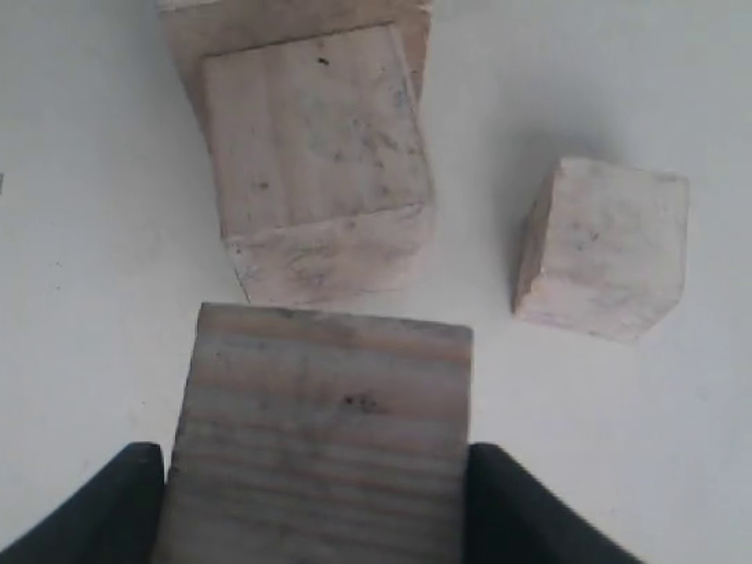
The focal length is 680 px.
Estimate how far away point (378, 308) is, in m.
0.24
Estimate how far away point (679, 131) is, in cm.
25.1
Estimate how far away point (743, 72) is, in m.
0.26
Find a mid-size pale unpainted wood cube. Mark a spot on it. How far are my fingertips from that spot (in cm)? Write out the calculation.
Where the fingertips would meet: pixel (305, 483), depth: about 12.0 cm
Mid-size pale unpainted wood cube: pixel (606, 235), depth: about 19.8 cm
Forward = object depth - fingertip depth = 19.8 - 12.0 = 7.8 cm
Right of the fingertips: about 8.7 cm
Down from the fingertips: about -5.2 cm
Straight-line distance = sqrt(forward^2 + right^2 + down^2) = sqrt(7.8^2 + 8.7^2 + (-5.2)^2) = 12.8 cm
